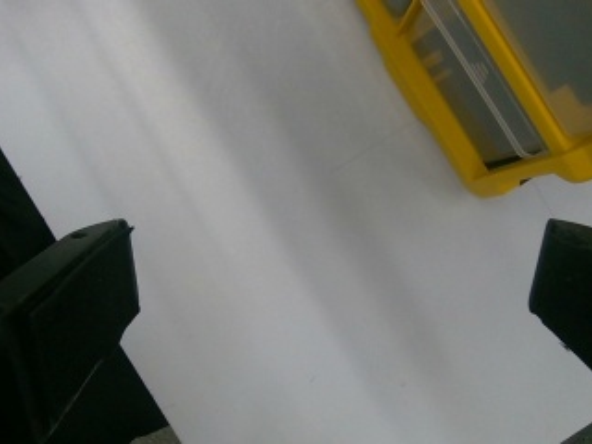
Where along the depth axis is pixel (271, 193), counting from the camera? Reply in plain English. Looks like 31.7 cm.
what depth is the box near (507, 167) at
Reply in plain English. Close to 25.0 cm.
Work out how far pixel (356, 309) is from the camera's viewpoint. Reply in plain English. Maybe 31.6 cm.
Camera distance of pixel (452, 226)? Reply in plain English. Close to 31.8 cm.
How far does the camera sit from pixel (367, 356)? Reply in plain English. I'd say 31.5 cm.
Estimate how far from the lens pixel (67, 41) is. Reply in plain English. 31.5 cm.
please estimate depth for pixel (400, 391)
Reply in plain English. I'd say 31.5 cm.
What's the distance to pixel (324, 404) from the camera position? Reply in plain English. I'd say 31.4 cm.
